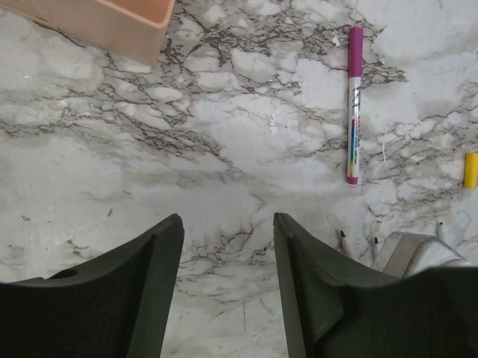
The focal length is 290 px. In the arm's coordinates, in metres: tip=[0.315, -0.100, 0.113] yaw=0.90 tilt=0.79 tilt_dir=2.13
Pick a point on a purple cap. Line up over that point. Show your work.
Purple cap: at (355, 35)
Spot straight below the gripper: (193, 189)
Offset right in the image ~ 0.143 m
Offset up in the image ~ 0.132 m
Image right, in the arm's axes = (cos(yaw), sin(yaw)) = (cos(0.90), sin(0.90)) = (0.622, 0.783)
Image up, in the arm's axes = (-sin(yaw), cos(yaw)) = (-0.783, 0.622)
Move = offset right * image right + offset up * image up = 0.143 * (0.622, 0.783) + 0.132 * (-0.783, 0.622) = (-0.014, 0.194) m
New position = tip + move = (0.315, -0.100) + (-0.014, 0.194) = (0.301, 0.094) m
Distance to move = sqrt((-0.014)**2 + 0.194**2) = 0.195 m
Lined up before the move (within 0.02 m)? 0.195 >= 0.02, so no
